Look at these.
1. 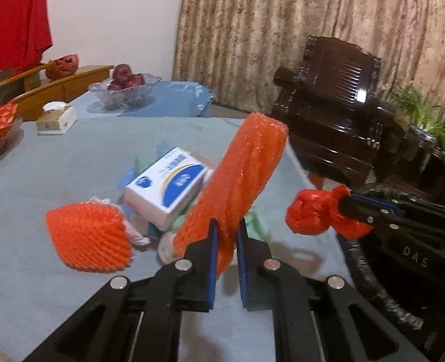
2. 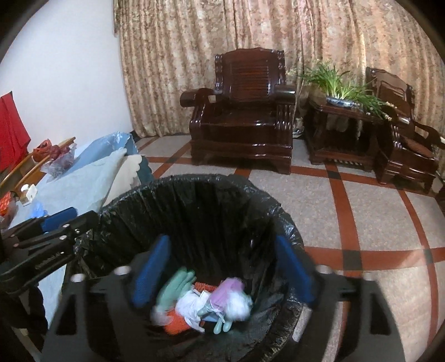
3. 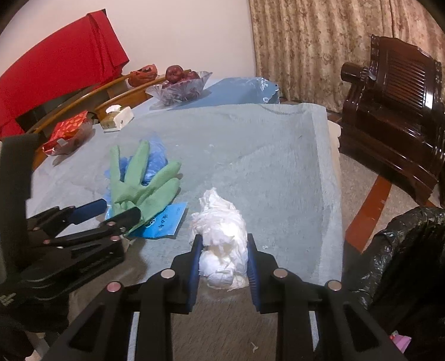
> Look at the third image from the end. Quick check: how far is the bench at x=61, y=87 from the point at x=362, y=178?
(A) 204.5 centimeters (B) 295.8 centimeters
A
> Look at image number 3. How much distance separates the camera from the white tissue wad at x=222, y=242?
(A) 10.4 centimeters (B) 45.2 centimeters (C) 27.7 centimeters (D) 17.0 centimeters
A
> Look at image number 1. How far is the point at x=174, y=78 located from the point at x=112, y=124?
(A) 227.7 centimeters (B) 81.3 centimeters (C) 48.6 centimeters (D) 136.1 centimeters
A
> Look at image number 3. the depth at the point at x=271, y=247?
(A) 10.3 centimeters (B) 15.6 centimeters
B
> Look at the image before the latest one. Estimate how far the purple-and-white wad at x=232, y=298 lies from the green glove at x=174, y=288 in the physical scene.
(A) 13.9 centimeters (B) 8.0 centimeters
A
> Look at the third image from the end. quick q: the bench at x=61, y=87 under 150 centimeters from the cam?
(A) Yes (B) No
A
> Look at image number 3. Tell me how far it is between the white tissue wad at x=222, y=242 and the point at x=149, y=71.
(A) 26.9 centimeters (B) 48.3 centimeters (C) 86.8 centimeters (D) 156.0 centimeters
D
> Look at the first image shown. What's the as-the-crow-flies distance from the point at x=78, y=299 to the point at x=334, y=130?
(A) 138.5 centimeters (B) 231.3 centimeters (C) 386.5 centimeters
A
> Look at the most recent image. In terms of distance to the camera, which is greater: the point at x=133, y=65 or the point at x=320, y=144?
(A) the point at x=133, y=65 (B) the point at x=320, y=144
A
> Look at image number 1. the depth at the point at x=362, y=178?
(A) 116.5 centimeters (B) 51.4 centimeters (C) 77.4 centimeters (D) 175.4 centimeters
A
